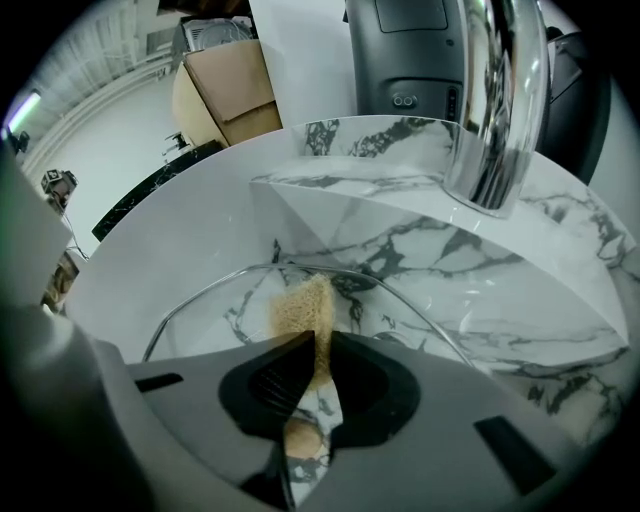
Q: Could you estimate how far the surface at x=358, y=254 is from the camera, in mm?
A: 116 millimeters
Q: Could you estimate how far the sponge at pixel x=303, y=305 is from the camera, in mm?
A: 117 millimeters
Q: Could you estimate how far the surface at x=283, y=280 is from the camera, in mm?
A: 211 millimeters
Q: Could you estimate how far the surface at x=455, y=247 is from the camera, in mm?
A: 60 millimeters
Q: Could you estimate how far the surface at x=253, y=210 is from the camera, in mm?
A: 166 millimeters
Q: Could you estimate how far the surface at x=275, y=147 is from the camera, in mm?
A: 150 millimeters
